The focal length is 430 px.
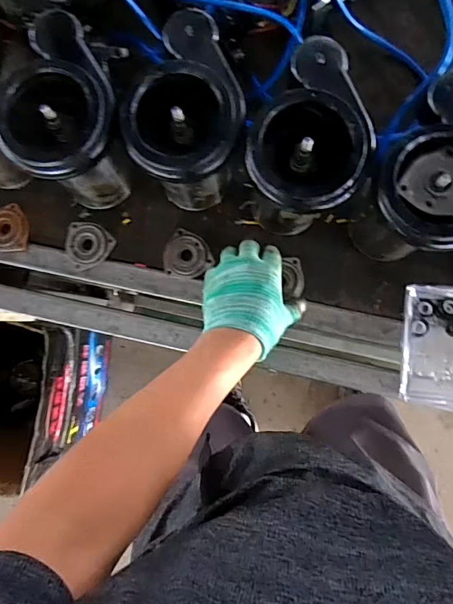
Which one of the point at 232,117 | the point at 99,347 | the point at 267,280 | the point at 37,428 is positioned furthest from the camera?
the point at 99,347

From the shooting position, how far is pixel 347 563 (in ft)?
0.992

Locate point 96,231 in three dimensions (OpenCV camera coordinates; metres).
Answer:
(-0.180, -0.098, 0.587)

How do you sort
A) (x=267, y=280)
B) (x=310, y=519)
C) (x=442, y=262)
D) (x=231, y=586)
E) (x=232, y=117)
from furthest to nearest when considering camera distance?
(x=442, y=262), (x=267, y=280), (x=232, y=117), (x=310, y=519), (x=231, y=586)

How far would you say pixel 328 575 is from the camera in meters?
0.290

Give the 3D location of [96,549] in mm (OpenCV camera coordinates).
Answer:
(-95, 180, 313)

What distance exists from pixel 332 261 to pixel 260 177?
21.7 centimetres

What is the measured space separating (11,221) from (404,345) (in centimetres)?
55.5

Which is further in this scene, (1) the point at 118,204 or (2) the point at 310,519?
(1) the point at 118,204

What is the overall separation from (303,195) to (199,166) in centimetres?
10.7

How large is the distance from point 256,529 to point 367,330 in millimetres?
340

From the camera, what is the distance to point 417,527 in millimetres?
334

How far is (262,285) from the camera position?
49.4cm

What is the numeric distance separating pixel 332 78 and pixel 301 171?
91 mm

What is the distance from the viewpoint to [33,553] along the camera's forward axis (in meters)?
0.287

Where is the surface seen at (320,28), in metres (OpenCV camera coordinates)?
(0.120, -0.351, 0.549)

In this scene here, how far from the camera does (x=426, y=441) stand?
1349 millimetres

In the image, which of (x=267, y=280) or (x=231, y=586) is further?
(x=267, y=280)

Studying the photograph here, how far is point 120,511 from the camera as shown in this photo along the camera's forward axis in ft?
1.104

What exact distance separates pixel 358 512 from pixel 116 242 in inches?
17.41

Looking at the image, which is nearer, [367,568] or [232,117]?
[367,568]

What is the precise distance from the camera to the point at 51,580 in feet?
0.899

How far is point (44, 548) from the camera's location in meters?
0.293
